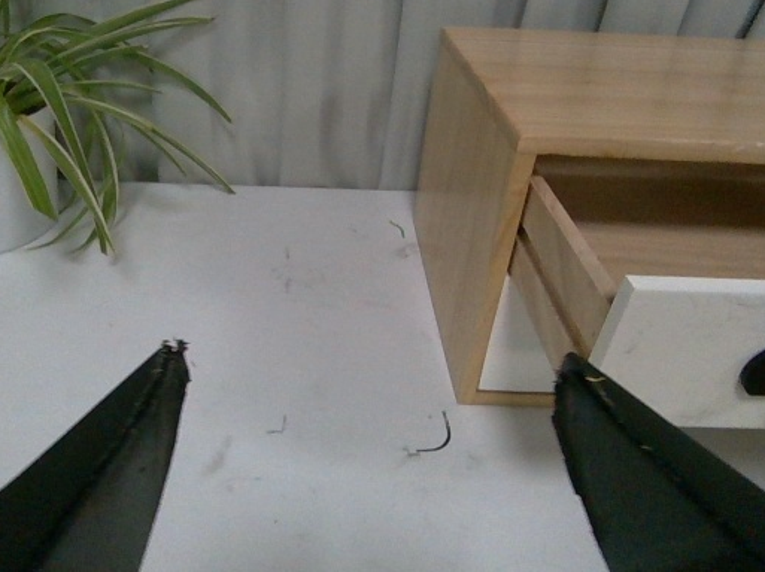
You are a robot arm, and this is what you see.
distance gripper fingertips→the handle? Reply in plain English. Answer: Roughly 229 mm.
